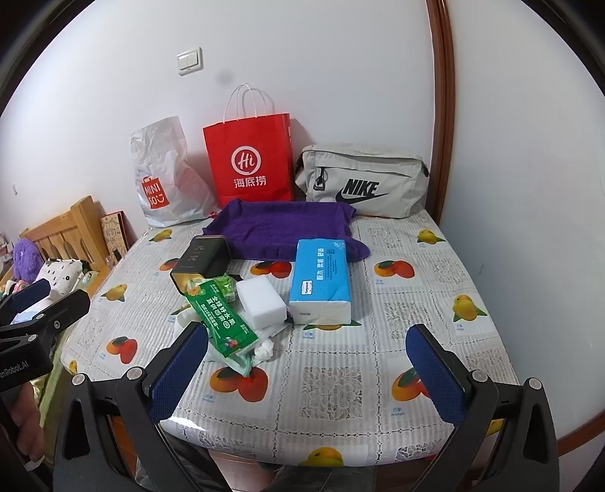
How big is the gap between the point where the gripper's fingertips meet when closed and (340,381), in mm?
193

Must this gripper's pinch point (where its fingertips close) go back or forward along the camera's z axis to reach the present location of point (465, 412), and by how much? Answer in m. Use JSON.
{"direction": "back", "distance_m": 0.079}

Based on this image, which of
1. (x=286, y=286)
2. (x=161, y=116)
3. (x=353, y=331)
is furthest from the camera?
(x=161, y=116)

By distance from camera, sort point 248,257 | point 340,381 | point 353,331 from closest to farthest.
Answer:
point 340,381 < point 353,331 < point 248,257

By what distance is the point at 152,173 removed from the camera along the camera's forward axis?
1.664 ft

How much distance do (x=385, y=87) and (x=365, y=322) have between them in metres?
0.677

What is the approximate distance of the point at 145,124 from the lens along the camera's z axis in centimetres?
58.5

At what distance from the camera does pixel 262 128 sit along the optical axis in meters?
0.537

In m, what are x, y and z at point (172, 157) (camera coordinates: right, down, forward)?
(-0.363, -0.268, 0.506)

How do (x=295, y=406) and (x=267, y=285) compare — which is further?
(x=267, y=285)

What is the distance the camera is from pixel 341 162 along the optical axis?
22.56 inches

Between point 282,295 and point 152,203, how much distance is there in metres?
0.503

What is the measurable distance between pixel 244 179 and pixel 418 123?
58.7 centimetres

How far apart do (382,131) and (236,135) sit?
446 millimetres

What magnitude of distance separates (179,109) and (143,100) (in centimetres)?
17.5

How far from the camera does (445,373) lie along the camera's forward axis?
67 millimetres

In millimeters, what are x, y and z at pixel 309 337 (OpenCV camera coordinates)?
(3, 119, 329)

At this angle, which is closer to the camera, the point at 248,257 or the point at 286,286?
the point at 286,286

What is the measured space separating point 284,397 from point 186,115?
0.817 meters

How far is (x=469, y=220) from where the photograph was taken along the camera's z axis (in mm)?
574

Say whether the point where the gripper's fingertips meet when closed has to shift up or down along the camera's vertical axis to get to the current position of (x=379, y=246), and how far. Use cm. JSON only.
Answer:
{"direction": "up", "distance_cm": 5.9}

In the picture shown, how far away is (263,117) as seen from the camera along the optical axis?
51.9cm

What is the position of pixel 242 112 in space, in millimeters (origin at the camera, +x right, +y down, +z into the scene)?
(-204, -450, 604)

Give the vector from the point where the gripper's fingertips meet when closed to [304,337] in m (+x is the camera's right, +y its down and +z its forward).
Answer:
(-0.006, 0.081, 0.202)

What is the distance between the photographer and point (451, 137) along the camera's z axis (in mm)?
575

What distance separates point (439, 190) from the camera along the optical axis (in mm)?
699

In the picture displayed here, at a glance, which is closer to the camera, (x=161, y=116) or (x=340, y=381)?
(x=340, y=381)
